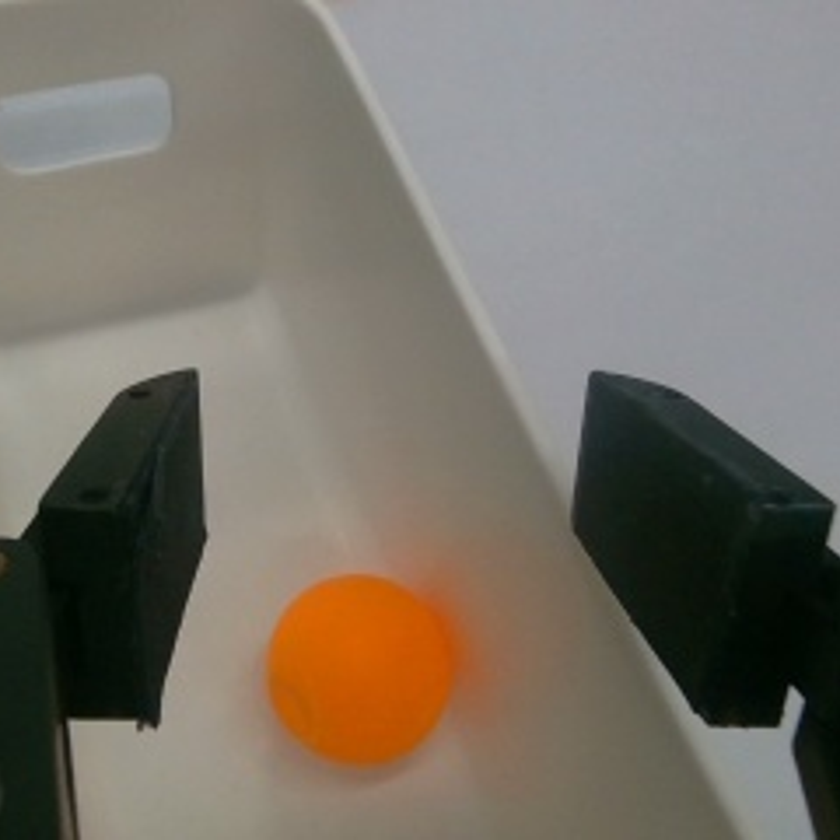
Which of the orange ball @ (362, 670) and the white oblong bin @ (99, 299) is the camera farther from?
I'd go with the white oblong bin.
